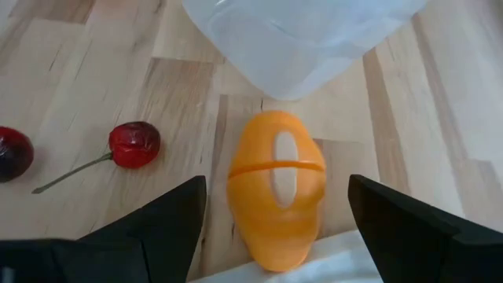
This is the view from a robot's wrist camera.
Input: Measuring how far the red cherry at (16,148) is from the orange toy fruit at (277,174), with the tape's end hooked on the red cherry at (16,148), which way does the tape run across the photo: right or left?
Output: right
Input: Would pushing the red cherry at (16,148) to the right, as seen from the camera, move it toward the orange toy fruit at (277,174)?
Output: yes
